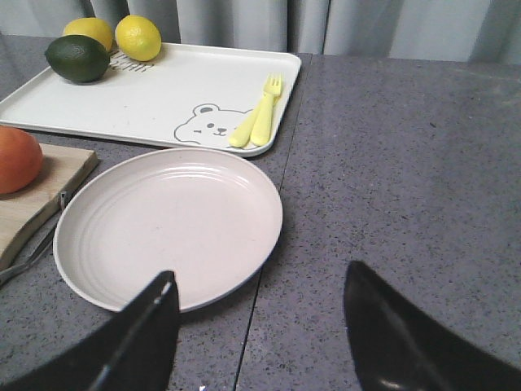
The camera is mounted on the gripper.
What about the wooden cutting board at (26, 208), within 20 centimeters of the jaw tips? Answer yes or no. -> no
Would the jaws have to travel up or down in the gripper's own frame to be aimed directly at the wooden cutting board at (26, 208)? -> down
